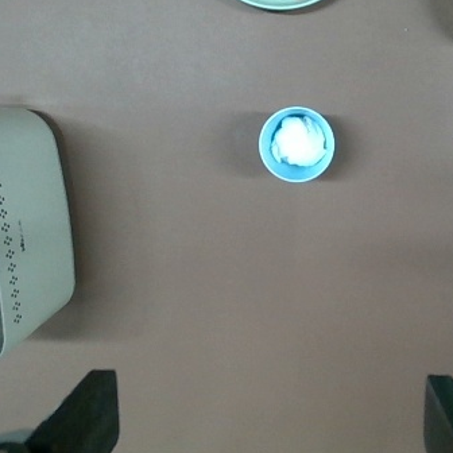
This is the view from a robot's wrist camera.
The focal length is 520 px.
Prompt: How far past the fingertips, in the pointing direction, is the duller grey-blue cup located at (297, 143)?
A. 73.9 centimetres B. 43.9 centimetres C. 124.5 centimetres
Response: B

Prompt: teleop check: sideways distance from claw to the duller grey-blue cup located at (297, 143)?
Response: right 0.1 centimetres

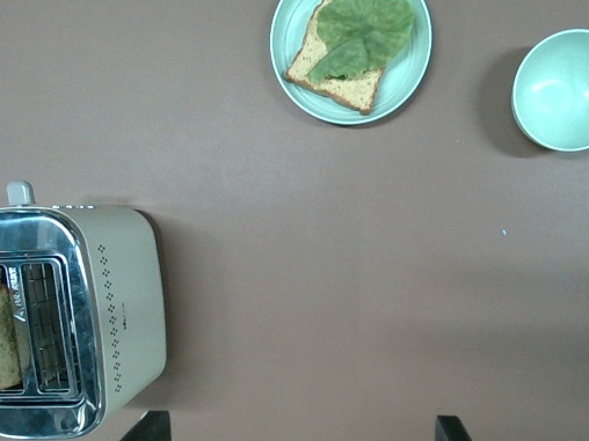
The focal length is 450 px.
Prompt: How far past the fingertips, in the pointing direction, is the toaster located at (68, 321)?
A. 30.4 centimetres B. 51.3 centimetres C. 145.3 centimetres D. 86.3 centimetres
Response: A

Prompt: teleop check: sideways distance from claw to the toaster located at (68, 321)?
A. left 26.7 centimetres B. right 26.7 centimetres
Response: A

